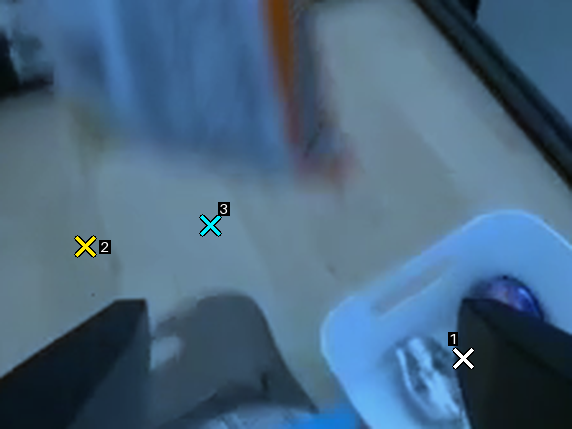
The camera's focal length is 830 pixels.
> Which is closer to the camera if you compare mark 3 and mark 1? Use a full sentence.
Weighing mark 3 against mark 1 for camera distance, the nearer is mark 1.
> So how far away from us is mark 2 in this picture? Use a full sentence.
The distance from the camera to mark 2 comes out to 56.2 centimetres.
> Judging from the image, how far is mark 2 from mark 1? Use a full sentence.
Mark 2 and mark 1 are 48.1 centimetres apart.
